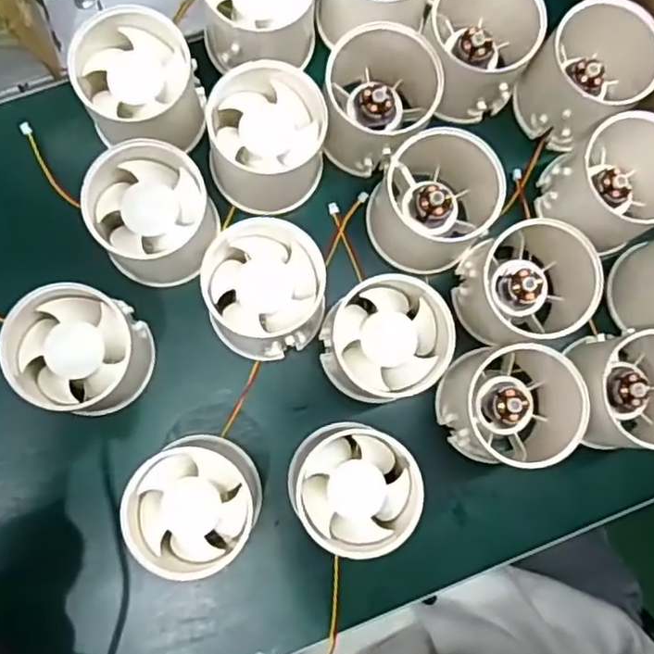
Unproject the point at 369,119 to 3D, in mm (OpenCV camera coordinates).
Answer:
(20, -98, 321)

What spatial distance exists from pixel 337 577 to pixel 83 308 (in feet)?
0.546

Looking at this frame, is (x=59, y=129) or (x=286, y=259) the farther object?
(x=59, y=129)

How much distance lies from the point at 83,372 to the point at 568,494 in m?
0.232

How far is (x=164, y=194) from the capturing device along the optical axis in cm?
29.7

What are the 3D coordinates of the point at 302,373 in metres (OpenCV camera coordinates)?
(-0.012, 0.023, 0.330)

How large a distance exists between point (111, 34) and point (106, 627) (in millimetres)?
267

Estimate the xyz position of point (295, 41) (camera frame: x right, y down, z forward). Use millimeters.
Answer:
(-15, -134, 320)

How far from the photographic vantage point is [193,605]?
31.5 centimetres

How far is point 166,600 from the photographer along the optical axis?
313 mm

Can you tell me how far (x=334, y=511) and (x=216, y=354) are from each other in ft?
0.327

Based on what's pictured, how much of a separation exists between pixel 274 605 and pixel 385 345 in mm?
134

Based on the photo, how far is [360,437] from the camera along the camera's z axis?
29.2cm

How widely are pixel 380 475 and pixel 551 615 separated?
9.41 inches

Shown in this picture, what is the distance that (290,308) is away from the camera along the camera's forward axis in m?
0.297

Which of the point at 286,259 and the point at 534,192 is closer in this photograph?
the point at 286,259

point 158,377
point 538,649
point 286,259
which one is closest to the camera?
point 286,259

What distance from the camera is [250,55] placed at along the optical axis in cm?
31.8

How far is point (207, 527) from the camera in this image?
0.283 meters

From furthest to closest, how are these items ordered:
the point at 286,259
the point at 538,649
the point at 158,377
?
the point at 538,649, the point at 158,377, the point at 286,259

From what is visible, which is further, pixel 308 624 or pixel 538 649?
pixel 538 649

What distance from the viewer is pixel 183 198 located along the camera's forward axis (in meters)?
0.299

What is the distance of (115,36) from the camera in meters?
0.301
